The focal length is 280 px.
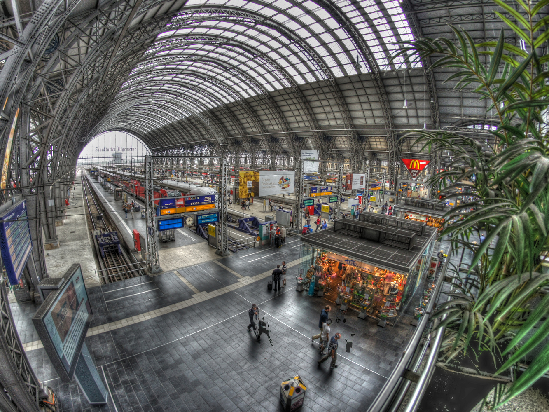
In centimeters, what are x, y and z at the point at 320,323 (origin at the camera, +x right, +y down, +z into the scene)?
(172, 441, 1062)

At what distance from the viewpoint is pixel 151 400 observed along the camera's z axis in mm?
7550

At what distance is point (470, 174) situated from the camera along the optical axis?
95.3 inches

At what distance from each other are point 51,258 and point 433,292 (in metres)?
21.1

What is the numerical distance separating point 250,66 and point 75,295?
36024 millimetres

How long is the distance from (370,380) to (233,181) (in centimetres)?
3735

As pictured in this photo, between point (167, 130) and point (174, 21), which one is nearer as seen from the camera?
point (174, 21)

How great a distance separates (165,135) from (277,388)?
81.9m

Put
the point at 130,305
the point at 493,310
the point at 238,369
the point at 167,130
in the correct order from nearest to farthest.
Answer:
the point at 493,310
the point at 238,369
the point at 130,305
the point at 167,130

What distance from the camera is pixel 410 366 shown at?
213 centimetres

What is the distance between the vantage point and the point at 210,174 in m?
50.3

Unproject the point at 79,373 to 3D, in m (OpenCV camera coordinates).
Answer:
(-4.62, 3.95, 6.65)

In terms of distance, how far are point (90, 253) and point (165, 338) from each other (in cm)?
1177

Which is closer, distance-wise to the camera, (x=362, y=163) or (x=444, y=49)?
(x=444, y=49)

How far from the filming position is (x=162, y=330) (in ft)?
35.2

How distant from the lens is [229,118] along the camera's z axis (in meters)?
53.6

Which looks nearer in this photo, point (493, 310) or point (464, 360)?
point (493, 310)

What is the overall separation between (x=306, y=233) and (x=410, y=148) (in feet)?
88.7

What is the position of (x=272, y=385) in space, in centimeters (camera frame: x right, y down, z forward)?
(-8, 520, 817)

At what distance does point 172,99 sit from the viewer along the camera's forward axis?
53512 millimetres

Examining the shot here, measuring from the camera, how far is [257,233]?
80.1 ft

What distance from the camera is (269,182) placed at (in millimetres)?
21360

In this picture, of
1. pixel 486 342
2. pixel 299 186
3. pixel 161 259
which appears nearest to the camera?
pixel 486 342
